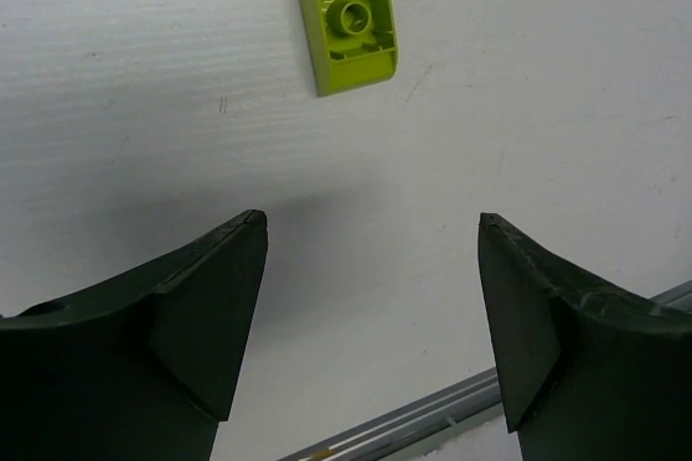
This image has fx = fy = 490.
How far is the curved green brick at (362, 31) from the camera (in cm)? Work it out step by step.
Actual span ≈ 3.5 cm
Edge pixels: (309, 40), (394, 26)
Apparent span = √((394 − 309)² + (40 − 26)²) = 86 px
Depth = focal length × actual span ÷ apparent span = 490 × 3.5 ÷ 86 = 19.9 cm
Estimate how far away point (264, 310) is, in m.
0.238
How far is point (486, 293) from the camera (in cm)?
13.6
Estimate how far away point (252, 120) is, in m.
0.207
